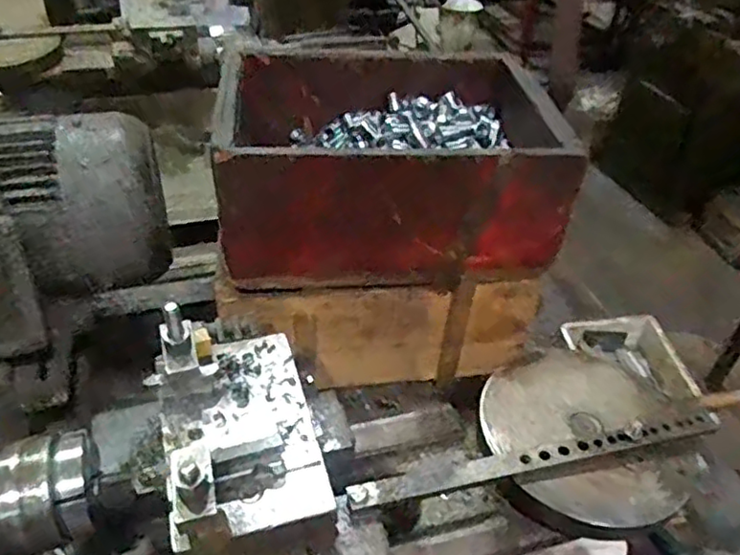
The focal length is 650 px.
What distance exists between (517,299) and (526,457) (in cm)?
22.7

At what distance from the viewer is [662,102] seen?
7.639 ft

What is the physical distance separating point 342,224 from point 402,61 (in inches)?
10.64

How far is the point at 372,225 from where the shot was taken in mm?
634

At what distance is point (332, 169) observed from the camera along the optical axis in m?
0.585

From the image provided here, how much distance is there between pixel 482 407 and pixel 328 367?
22.2cm

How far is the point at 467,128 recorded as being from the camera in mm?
726

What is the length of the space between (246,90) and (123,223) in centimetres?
22.5

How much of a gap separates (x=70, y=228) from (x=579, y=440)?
522 mm

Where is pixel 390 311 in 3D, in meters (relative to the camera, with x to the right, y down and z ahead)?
(0.022, 0.037, 0.712)

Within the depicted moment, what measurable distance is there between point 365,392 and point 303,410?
0.272 m

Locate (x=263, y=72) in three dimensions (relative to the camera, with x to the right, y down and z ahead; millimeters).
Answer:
(-124, -240, 755)

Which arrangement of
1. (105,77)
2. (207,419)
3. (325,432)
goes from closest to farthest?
(207,419) < (325,432) < (105,77)

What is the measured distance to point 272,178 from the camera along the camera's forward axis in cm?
58.2

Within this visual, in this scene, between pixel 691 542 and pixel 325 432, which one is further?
pixel 691 542

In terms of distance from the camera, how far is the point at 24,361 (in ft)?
2.188

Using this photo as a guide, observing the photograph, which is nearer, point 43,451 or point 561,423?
point 43,451

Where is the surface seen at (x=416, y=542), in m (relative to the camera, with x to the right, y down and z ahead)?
(0.038, 0.213, 0.518)

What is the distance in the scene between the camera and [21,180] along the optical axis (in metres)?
0.624

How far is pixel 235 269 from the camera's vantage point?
2.073 feet

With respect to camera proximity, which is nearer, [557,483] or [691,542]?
[557,483]

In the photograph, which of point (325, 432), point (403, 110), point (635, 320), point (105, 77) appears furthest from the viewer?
point (105, 77)

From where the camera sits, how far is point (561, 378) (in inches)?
25.07
